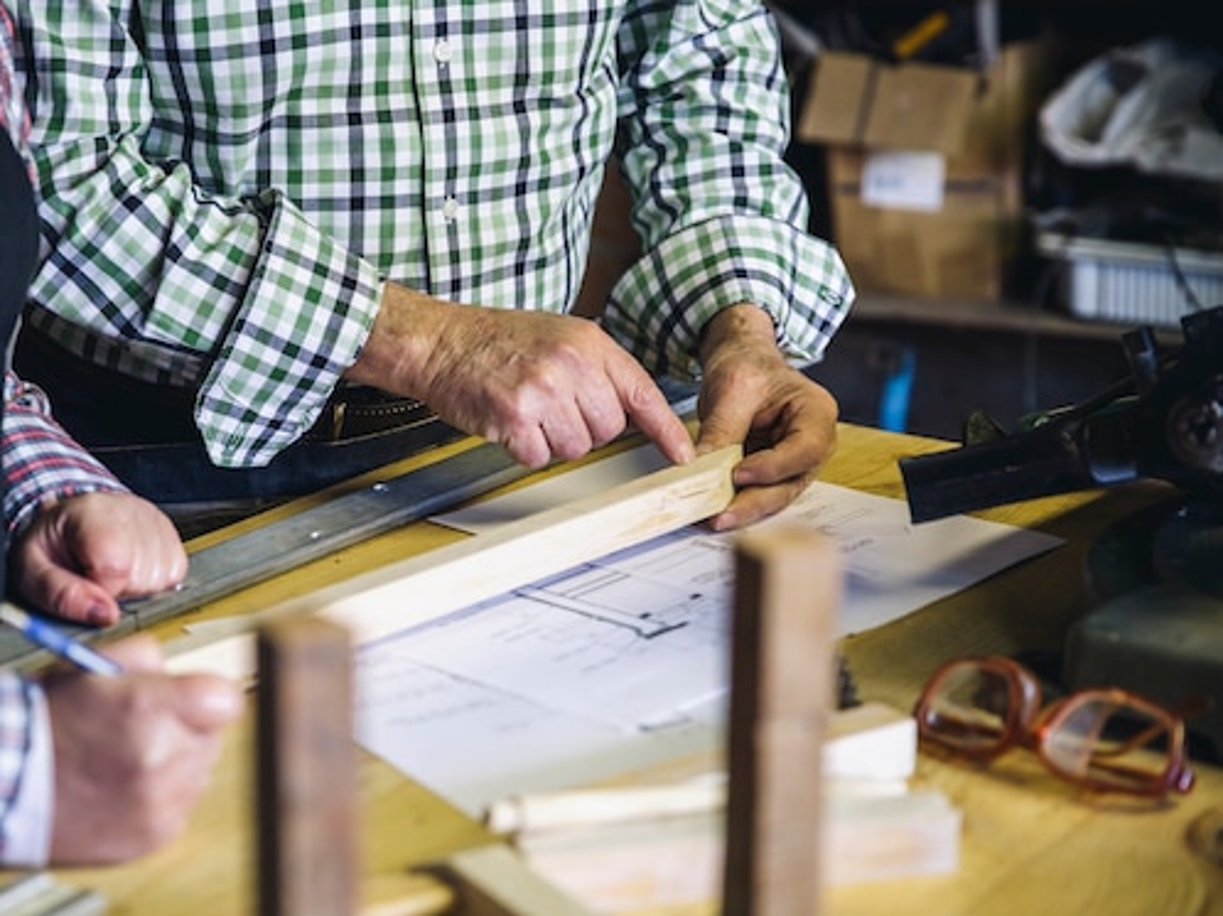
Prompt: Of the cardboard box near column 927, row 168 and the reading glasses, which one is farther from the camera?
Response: the cardboard box

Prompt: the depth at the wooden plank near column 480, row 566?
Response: approximately 1.58 m

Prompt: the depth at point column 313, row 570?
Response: approximately 1.65 m

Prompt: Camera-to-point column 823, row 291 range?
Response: approximately 2.04 m

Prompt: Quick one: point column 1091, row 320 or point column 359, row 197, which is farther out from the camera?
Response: point column 1091, row 320

